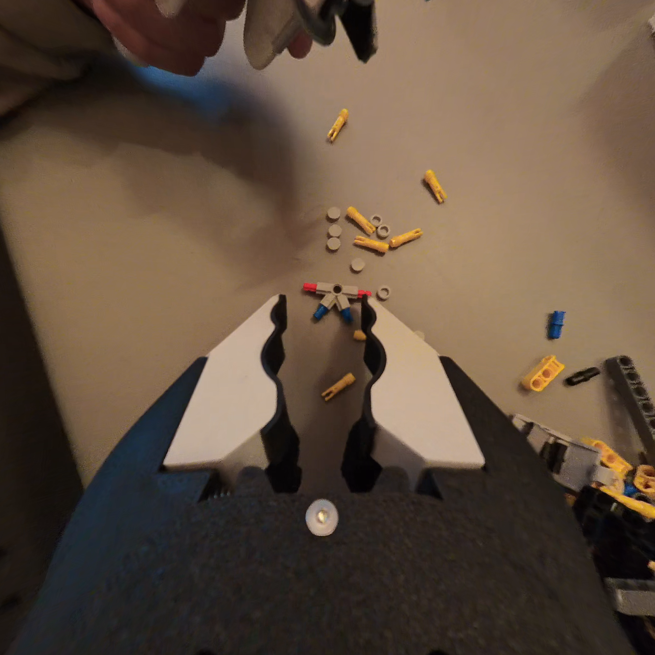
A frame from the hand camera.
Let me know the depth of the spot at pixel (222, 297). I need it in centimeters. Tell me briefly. It's roughly 16.6 centimeters from the lens.
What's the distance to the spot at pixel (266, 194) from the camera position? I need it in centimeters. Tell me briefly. Somewhere near 17.5 centimeters.
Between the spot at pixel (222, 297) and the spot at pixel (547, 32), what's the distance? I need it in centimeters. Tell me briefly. roughly 28.1 centimeters
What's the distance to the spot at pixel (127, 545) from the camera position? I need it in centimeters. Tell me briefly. It's 4.9 centimeters away.
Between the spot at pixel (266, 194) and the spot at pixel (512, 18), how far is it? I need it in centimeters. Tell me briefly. About 21.1 centimeters apart.
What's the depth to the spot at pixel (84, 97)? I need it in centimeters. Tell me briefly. Around 18.7 centimeters.
